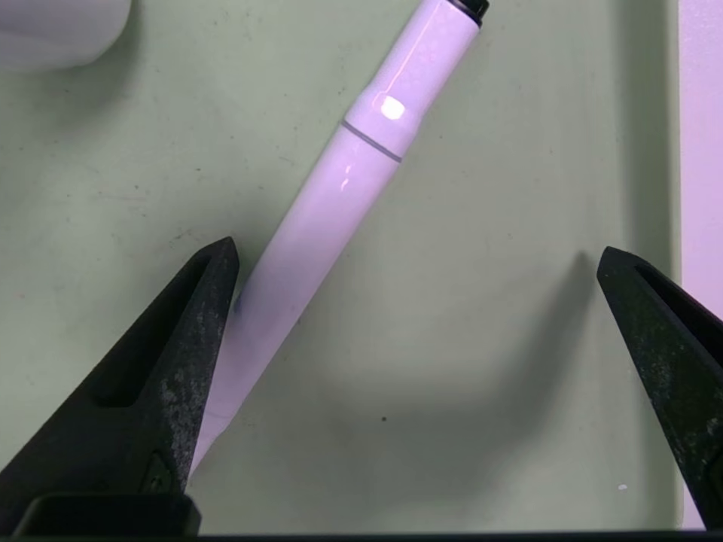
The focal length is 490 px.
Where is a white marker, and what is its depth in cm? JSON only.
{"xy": [349, 174], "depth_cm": 10.7}
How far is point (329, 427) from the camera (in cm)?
15.0
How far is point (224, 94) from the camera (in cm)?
11.4
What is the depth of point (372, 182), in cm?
10.9
